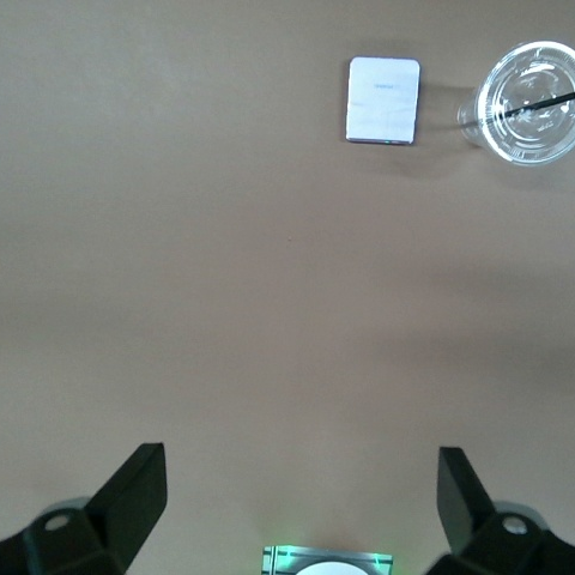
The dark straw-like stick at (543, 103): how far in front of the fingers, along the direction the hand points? 23 centimetres.
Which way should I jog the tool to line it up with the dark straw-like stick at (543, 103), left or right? Right.
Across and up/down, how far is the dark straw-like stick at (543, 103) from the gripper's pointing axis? 18 centimetres right, 19 centimetres up.
